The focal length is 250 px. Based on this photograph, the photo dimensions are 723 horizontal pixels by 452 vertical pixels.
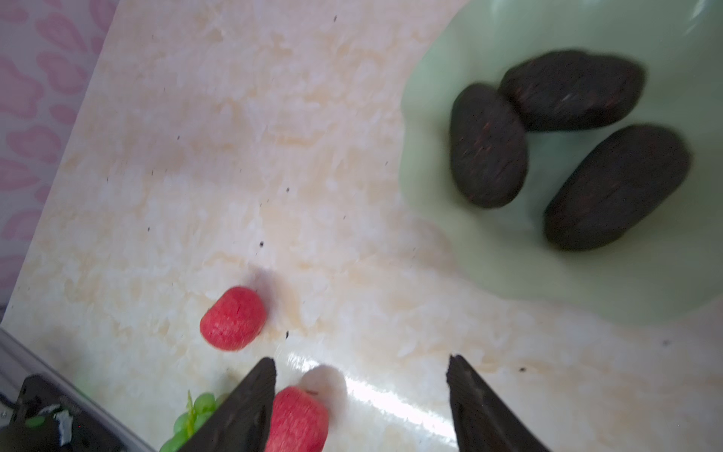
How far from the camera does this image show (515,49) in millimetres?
202

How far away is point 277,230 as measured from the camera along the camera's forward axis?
0.28 metres

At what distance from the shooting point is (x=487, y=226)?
19.9 cm

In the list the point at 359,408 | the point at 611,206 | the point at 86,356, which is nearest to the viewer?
the point at 611,206

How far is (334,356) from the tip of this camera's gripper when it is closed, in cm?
16.1

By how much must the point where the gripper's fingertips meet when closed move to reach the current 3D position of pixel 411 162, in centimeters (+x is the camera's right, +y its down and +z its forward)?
(3.9, -9.4, 9.2)

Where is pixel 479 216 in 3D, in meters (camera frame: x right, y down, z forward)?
(0.098, -0.007, 0.206)

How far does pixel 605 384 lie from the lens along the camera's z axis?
18.0cm

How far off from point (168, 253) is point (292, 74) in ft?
0.85

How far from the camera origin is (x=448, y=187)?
0.690 ft

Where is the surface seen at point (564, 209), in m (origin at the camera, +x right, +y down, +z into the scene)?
(0.137, -0.010, 0.169)

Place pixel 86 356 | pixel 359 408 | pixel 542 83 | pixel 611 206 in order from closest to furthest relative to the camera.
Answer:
pixel 611 206 < pixel 542 83 < pixel 359 408 < pixel 86 356

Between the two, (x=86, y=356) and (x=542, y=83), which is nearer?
(x=542, y=83)

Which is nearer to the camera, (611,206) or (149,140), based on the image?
(611,206)

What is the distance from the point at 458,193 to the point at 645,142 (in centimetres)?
11.2

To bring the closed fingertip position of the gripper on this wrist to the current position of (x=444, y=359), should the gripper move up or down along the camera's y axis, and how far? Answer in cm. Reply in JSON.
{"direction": "down", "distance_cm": 5.4}

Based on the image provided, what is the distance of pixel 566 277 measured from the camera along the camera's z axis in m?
0.16

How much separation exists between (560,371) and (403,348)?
0.12 m

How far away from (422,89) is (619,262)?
0.566 feet

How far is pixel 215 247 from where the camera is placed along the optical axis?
11.86 inches

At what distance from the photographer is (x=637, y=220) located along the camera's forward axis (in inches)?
6.20

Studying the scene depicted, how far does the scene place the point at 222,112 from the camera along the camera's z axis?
1.092ft

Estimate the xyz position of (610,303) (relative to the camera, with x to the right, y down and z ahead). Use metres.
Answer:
(0.139, 0.040, 0.140)

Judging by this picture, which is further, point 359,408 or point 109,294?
point 109,294

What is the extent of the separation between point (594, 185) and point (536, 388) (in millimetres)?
143

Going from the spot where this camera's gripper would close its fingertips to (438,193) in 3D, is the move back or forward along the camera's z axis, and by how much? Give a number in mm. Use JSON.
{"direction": "forward", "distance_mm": 104}

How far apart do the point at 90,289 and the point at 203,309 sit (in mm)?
207
